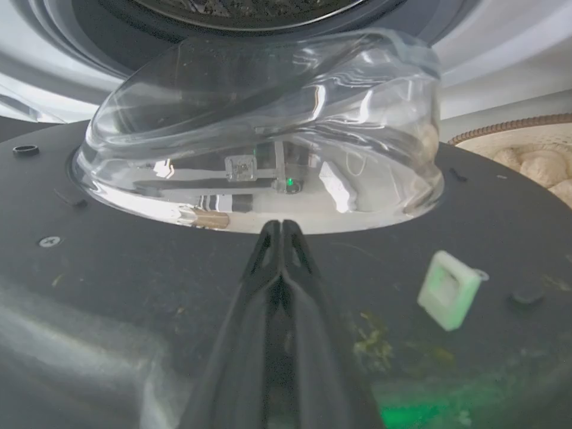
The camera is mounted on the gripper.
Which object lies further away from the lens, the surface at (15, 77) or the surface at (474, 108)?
The surface at (474, 108).

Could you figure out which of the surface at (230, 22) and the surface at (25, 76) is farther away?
The surface at (230, 22).

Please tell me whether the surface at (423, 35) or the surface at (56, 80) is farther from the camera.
The surface at (56, 80).

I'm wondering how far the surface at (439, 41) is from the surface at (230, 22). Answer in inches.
10 inches.

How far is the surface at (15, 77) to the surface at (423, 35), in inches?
15 inches.

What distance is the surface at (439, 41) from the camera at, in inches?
11 inches.

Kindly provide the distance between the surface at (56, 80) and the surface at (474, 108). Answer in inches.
21 inches.

